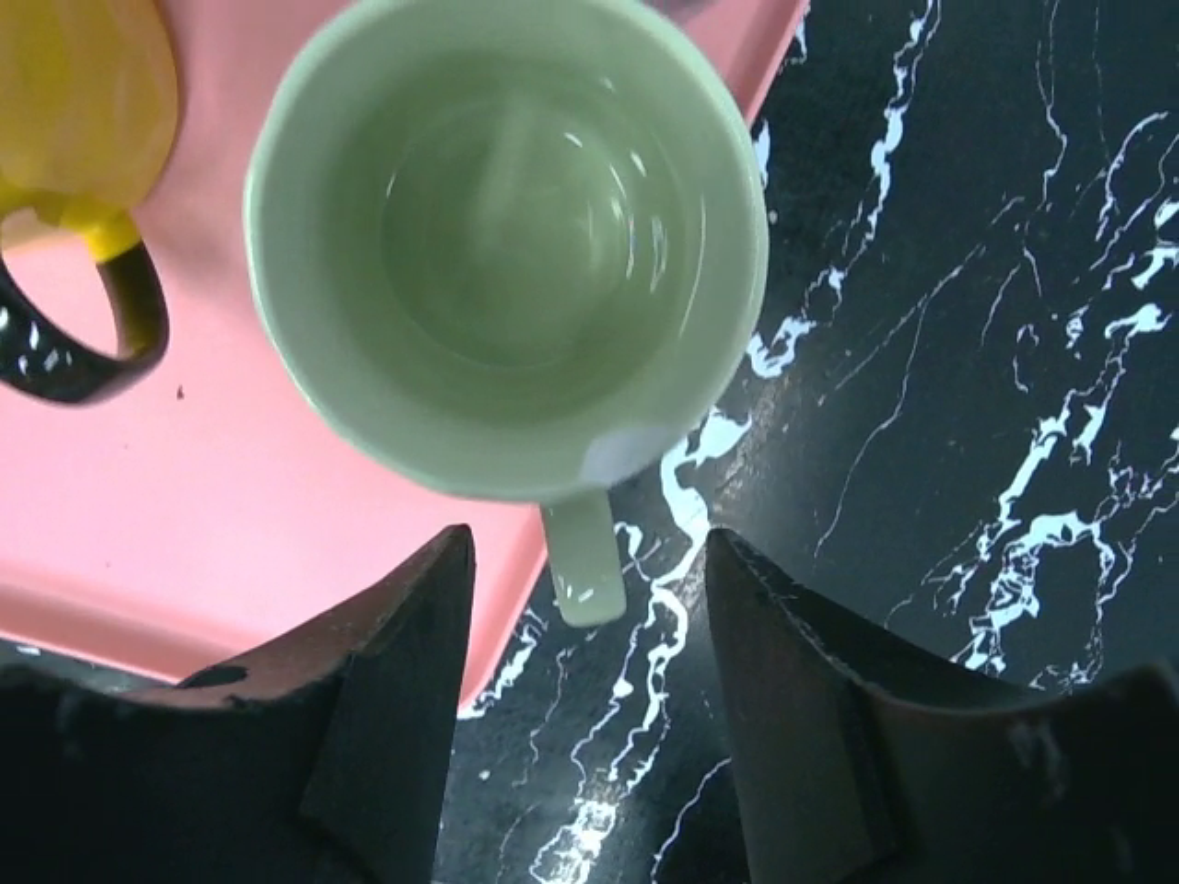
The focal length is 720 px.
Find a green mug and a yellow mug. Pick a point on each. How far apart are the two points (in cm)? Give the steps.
Green mug: pixel (509, 238), depth ≈ 19.6 cm
Yellow mug: pixel (87, 69), depth ≈ 13.5 cm
Gap across the image ≈ 7.4 cm
Depth gap = 19.6 - 13.5 = 6.1 cm
Straight-line distance = √(gap across the image² + depth gap²) = √(7.4² + 6.1²) = 9.6 cm
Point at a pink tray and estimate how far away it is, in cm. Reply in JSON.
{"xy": [190, 516], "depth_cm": 21.4}
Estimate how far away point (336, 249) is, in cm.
14.1
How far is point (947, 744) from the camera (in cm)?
4.7
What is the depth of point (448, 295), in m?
0.197
